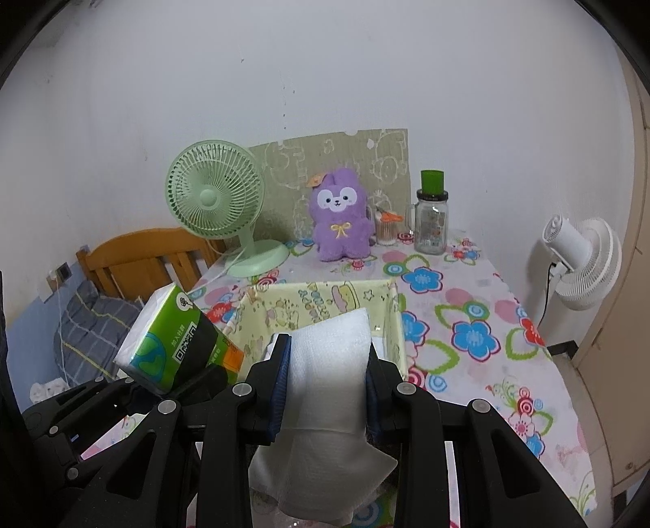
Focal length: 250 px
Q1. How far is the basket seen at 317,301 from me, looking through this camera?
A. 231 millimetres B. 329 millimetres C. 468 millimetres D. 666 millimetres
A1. B.

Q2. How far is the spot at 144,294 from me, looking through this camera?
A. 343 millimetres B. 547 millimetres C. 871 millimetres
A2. C.

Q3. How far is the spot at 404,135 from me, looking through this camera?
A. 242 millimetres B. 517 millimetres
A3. B.

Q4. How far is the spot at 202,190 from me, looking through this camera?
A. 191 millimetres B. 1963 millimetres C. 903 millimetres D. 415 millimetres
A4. D.

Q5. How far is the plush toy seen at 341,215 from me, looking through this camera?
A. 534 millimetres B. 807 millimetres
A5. A.

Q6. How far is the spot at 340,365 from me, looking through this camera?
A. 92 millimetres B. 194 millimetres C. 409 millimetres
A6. A.

